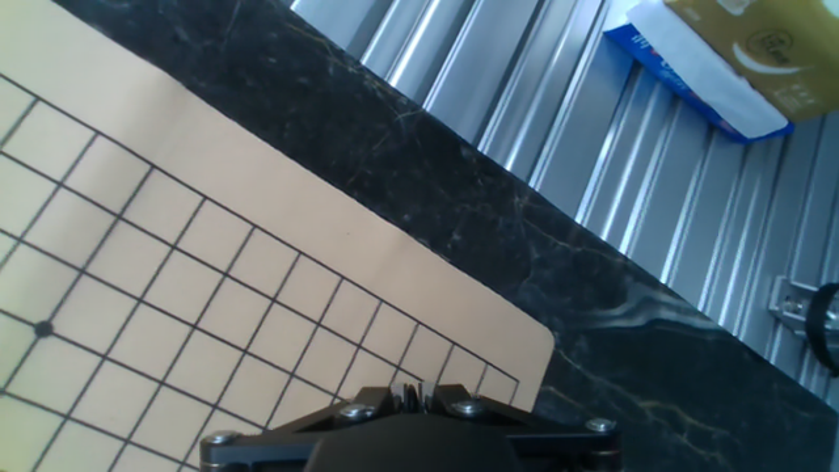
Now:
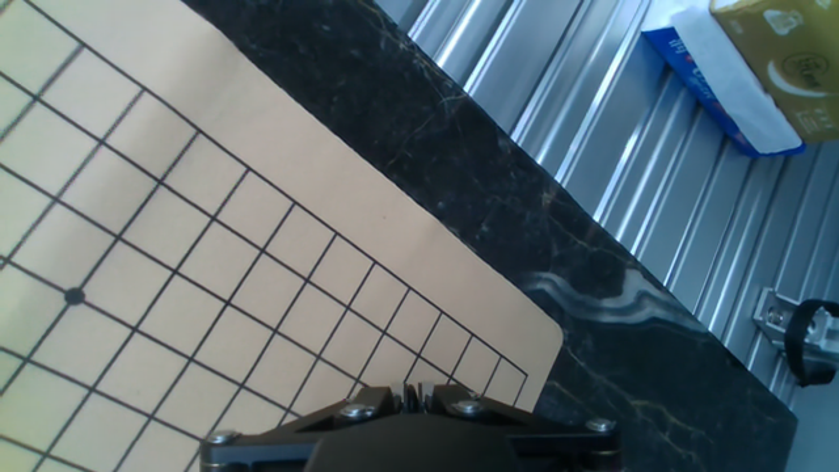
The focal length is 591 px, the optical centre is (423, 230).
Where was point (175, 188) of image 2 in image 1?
[133, 221]
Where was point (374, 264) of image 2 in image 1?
[342, 279]
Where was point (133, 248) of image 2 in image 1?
[97, 280]
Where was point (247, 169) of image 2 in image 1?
[203, 198]
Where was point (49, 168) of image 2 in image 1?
[12, 211]
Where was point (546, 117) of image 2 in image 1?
[509, 124]
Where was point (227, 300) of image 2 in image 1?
[194, 325]
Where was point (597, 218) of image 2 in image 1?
[578, 219]
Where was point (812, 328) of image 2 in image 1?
[832, 313]
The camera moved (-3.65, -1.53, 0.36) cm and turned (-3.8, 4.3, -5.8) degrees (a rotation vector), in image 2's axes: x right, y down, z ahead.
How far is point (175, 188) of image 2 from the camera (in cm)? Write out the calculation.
In image 1: (133, 221)
Lens distortion: small
Without the rotation = (133, 221) rotated by (3.8, -4.3, 5.8) degrees = (79, 148)
Parallax in x = 79 - 175 = -96 px
Pixels from centre = 79 - 423 = -344 px
Depth = (focal length * move right - pixels from centre * move ahead) / parallax = (591 * (-3.65) - (-344) * 0.36) / (-96) = (-2157.15 - (-123.84)) / (-96) = -2033.31 / (-96) = 21.2 cm
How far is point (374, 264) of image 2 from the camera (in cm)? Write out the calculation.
In image 1: (342, 279)
Lens distortion: small
Without the rotation = (342, 279) rotated by (3.8, -4.3, 5.8) degrees = (294, 229)
Parallax in x = 294 - 374 = -80 px
Pixels from centre = 294 - 423 = -129 px
Depth = (focal length * move right - pixels from centre * move ahead) / parallax = (591 * (-3.65) - (-129) * 0.36) / (-80) = (-2157.15 - (-46.44)) / (-80) = -2110.71 / (-80) = 26.4 cm
